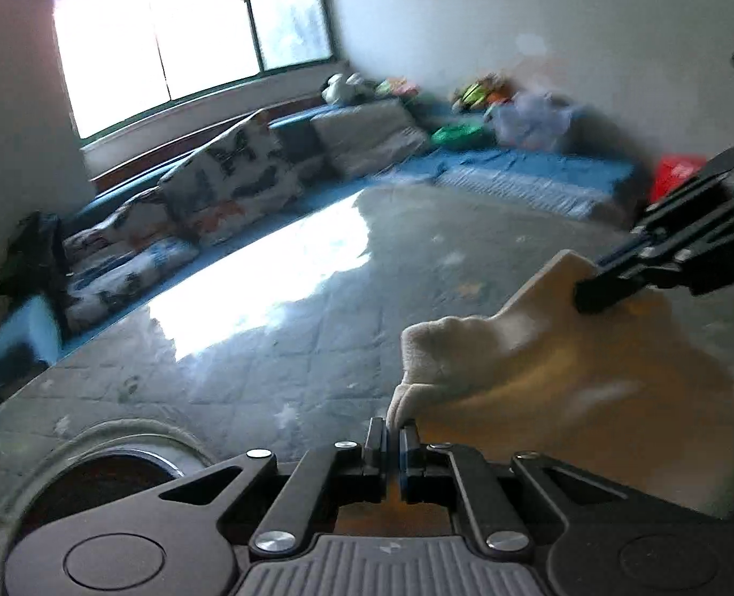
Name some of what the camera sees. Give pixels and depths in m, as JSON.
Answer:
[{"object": "cream cloth", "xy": [566, 383], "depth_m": 0.175}]

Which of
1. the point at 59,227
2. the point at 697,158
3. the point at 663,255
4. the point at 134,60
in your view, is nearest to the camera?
the point at 663,255

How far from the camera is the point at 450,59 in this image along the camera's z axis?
2.129 metres

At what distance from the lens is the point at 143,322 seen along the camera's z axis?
1.386ft

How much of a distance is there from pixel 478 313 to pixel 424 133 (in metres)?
2.065

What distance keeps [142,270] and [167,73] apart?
5.350 feet

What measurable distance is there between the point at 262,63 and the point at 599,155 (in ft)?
7.520

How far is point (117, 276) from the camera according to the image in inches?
50.89

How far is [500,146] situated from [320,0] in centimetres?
199.2

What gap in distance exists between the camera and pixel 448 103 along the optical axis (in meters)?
2.191

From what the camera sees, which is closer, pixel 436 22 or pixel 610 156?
pixel 610 156

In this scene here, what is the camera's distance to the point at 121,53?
5.915 feet

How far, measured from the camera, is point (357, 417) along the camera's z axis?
24.5 cm

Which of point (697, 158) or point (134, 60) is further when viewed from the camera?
point (134, 60)

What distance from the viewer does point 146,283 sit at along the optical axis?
1.326m

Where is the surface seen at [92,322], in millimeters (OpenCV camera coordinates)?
(-995, 64, 1183)

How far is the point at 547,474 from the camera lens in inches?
3.17

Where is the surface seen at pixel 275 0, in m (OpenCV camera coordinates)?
(-0.718, -2.245, 2.296)
